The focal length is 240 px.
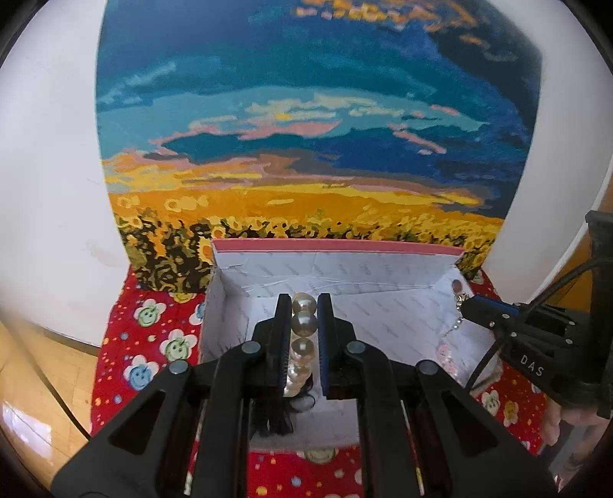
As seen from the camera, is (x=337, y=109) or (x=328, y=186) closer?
(x=337, y=109)

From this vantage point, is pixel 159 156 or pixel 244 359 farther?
pixel 159 156

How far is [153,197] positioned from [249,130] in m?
0.104

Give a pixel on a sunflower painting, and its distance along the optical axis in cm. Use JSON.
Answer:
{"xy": [307, 134], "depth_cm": 16.6}

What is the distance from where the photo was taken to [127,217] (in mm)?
181

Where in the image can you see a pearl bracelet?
(303,326)

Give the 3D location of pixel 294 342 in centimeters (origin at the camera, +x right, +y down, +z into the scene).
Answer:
(-0.5, 5.0, 11.5)

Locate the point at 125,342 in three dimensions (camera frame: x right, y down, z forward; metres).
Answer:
(-0.191, 0.104, 0.182)

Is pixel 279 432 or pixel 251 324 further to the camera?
pixel 251 324

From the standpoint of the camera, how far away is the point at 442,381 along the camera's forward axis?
5.2 centimetres

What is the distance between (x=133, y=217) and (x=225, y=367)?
7.65 inches

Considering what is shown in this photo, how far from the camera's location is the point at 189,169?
168mm

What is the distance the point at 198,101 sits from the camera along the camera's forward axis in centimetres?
13.8

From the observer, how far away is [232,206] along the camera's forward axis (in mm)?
194

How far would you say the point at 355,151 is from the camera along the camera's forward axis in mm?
179

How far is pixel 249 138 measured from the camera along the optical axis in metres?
0.162

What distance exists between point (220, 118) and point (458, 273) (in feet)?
0.973

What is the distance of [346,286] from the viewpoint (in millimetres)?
264

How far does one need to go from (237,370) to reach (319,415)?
15.5 cm
